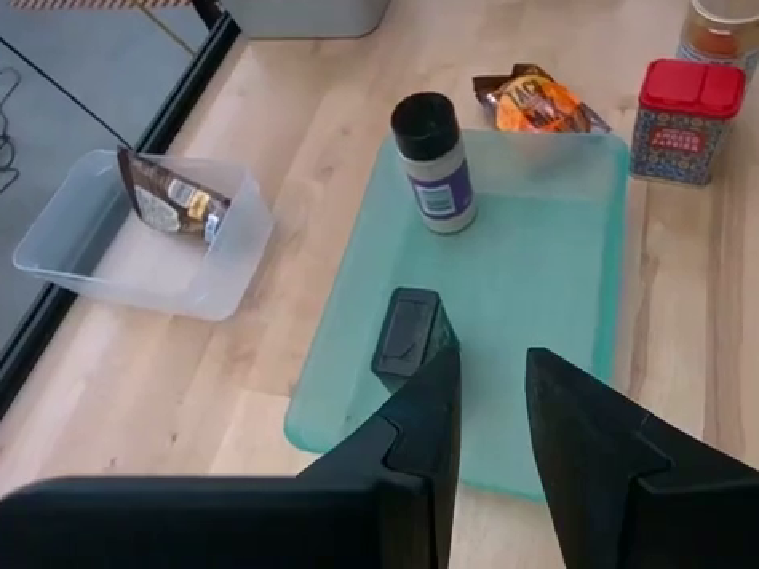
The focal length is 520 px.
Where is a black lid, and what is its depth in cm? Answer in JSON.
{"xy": [424, 120], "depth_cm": 34.3}
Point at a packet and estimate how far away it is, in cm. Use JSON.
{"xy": [178, 206], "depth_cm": 44.8}
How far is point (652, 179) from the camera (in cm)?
42.2
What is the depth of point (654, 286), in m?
0.378
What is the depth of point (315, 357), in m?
0.334
